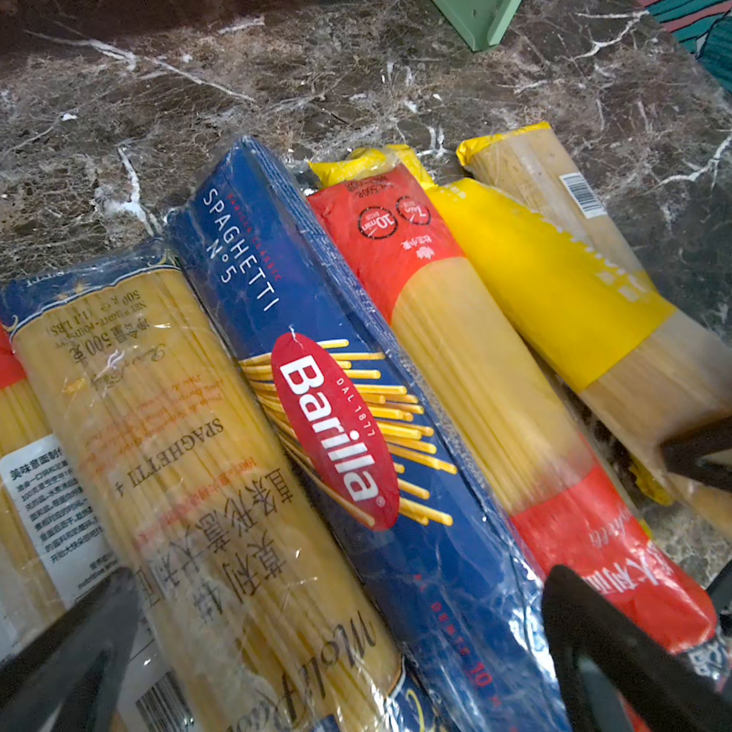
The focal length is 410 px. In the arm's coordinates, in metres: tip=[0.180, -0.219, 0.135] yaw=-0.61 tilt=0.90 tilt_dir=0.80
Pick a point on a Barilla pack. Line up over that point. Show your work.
Barilla pack: at (404, 499)
Going straight down, the gripper lands at: (298, 576)
Offset right in the picture: about 0.037 m
Offset up in the picture: about 0.024 m
Picture right, in the arm's axes = (cos(yaw), sin(yaw)) = (cos(-0.61), sin(-0.61)) = (0.820, -0.573)
Picture up, in the arm's axes = (-sin(yaw), cos(yaw)) = (0.573, 0.820)
Move = offset right * picture right + offset up * picture up = 0.037 * (0.820, -0.573) + 0.024 * (0.573, 0.820) = (0.044, -0.002) m
New position = tip + move = (0.180, -0.219) + (0.044, -0.002) = (0.224, -0.221) m
Length of the move = sqrt(0.044^2 + (-0.002)^2) = 0.044 m
Lined up before moving (within 0.02 m)? 0.044 >= 0.02, so no
